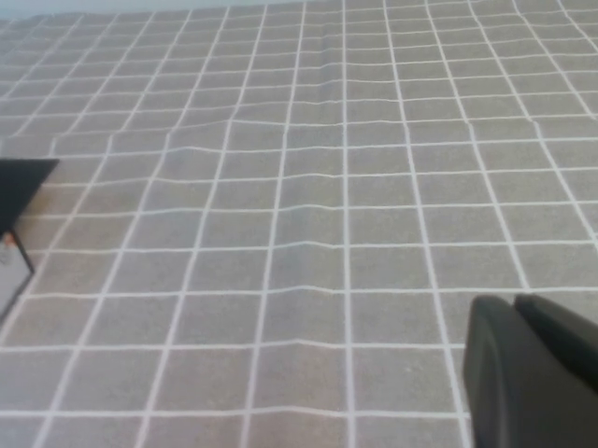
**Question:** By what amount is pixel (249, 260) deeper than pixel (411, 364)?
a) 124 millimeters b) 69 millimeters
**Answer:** b) 69 millimeters

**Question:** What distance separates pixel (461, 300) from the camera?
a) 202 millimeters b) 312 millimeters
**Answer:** b) 312 millimeters

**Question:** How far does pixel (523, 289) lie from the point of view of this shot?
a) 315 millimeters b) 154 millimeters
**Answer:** a) 315 millimeters

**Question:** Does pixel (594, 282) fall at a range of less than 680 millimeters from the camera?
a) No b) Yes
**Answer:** b) Yes

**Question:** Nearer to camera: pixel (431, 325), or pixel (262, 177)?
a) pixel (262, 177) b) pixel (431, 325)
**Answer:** b) pixel (431, 325)

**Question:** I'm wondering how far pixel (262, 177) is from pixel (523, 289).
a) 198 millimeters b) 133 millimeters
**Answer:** a) 198 millimeters

